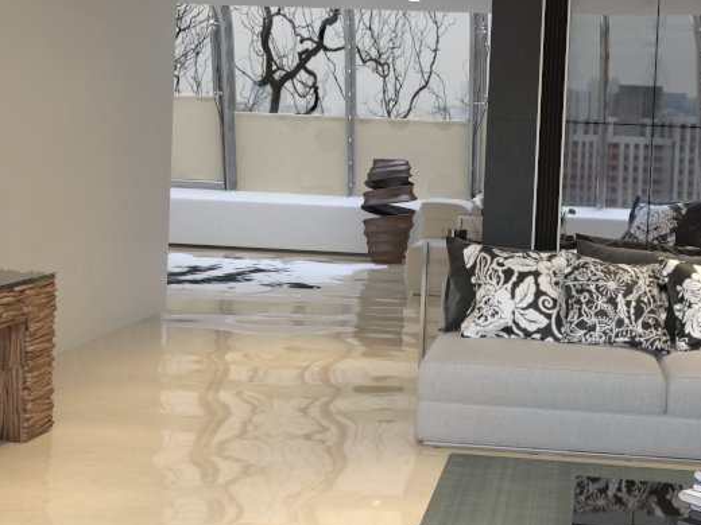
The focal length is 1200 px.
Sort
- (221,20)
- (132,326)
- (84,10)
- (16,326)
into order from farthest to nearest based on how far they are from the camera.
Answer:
1. (221,20)
2. (132,326)
3. (84,10)
4. (16,326)

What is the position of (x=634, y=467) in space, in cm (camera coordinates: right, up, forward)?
(128, -93, 538)

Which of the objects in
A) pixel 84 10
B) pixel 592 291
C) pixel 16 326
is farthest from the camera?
pixel 84 10

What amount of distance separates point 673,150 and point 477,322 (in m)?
1.63

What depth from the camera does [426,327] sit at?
713cm

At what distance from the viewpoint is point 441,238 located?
709cm

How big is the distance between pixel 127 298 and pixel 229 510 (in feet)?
14.8

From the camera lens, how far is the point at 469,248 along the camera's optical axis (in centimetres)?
637

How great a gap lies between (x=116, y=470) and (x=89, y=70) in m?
3.59

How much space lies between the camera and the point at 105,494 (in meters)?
4.83

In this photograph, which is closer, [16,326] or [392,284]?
[16,326]

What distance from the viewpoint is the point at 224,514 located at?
15.1 ft

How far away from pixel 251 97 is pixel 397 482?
10510 millimetres

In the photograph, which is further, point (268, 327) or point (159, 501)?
point (268, 327)

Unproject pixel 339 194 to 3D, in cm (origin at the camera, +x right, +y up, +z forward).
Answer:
(-14, 87, 1528)

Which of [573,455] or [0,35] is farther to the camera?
[0,35]

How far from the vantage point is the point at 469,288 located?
20.9ft

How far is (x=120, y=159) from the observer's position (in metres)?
8.63

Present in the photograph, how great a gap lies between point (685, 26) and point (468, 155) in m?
8.21

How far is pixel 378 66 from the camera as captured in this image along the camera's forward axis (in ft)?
48.0

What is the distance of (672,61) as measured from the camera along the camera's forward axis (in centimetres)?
664

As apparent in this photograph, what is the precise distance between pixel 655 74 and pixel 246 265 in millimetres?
7259

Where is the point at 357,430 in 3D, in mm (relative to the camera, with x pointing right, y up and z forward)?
(41, -827, 5990)
